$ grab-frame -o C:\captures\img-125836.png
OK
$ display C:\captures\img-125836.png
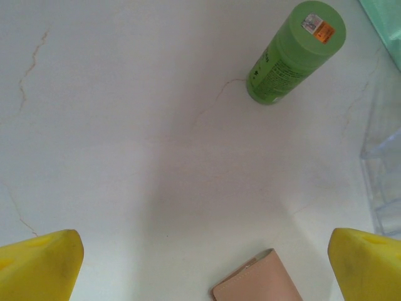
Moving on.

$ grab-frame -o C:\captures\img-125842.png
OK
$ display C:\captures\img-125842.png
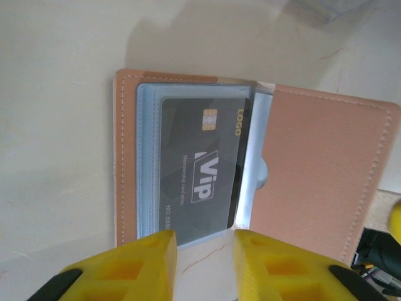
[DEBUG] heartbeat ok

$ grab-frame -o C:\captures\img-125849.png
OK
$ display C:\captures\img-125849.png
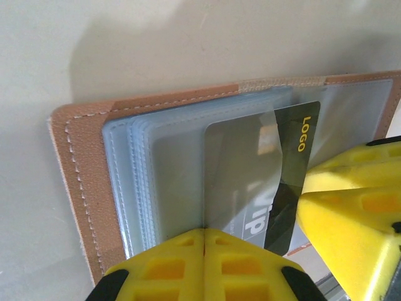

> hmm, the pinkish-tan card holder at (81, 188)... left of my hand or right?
Left.
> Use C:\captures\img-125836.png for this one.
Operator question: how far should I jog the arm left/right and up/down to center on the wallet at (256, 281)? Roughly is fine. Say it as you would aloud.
Right: fifty-one millimetres; down: one hundred forty millimetres.
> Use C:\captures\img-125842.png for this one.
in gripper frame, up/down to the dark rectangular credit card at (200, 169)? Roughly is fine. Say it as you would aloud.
Up: four millimetres.
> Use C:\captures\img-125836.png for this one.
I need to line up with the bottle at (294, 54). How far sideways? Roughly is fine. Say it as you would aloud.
Right: seventy-four millimetres.
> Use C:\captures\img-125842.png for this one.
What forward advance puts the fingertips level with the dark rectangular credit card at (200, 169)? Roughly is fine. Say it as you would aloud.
Forty-seven millimetres.
